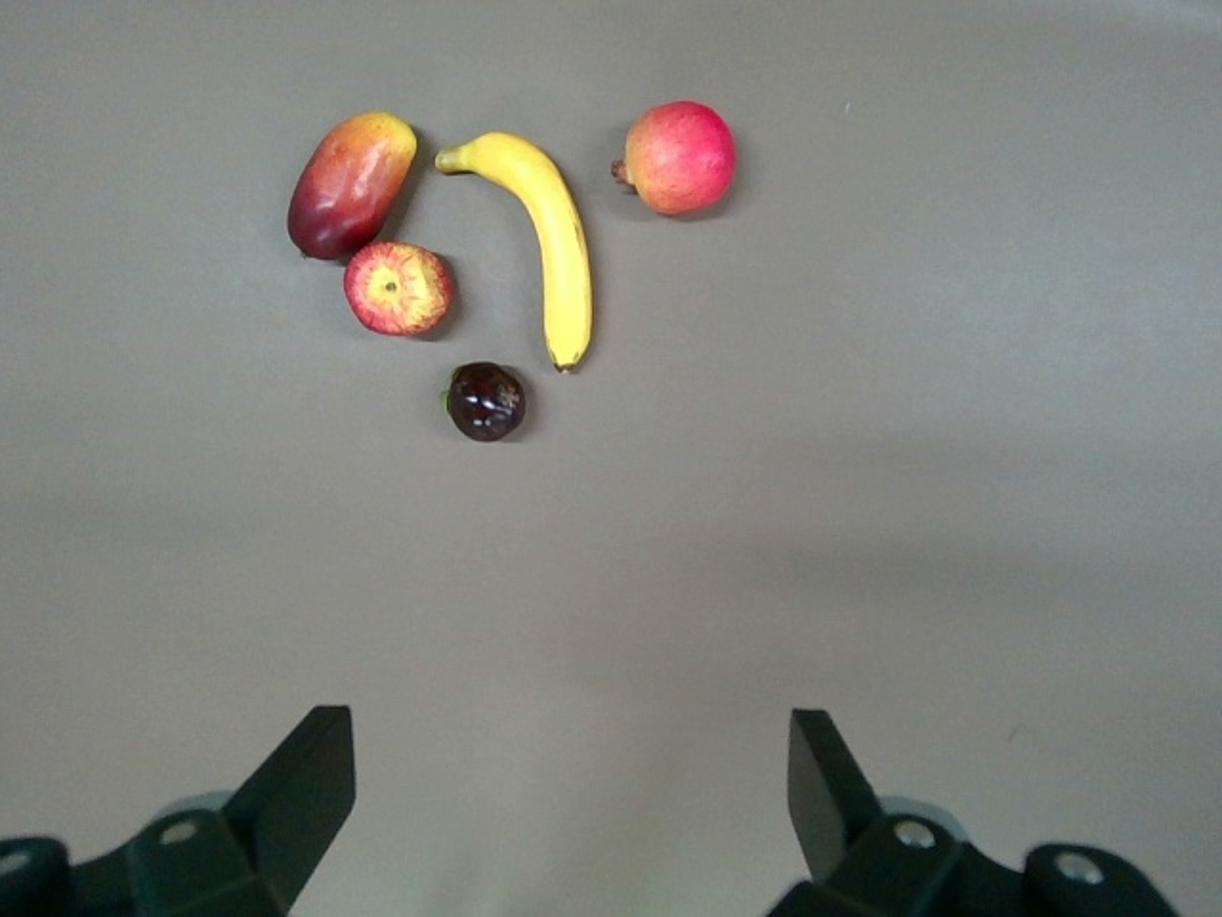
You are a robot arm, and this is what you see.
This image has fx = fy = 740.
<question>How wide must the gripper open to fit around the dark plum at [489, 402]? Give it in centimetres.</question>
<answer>6.1 cm</answer>
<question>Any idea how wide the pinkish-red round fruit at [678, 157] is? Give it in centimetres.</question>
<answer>Just about 7.8 cm.</answer>
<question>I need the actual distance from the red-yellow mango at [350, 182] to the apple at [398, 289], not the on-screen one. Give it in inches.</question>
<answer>Somewhere around 3.4 in.</answer>
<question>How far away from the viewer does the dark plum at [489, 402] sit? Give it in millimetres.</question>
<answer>Somewhere near 556 mm.</answer>
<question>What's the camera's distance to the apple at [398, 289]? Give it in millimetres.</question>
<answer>Depth: 531 mm.</answer>
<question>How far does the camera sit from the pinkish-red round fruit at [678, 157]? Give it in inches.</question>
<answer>Close to 19.7 in.</answer>
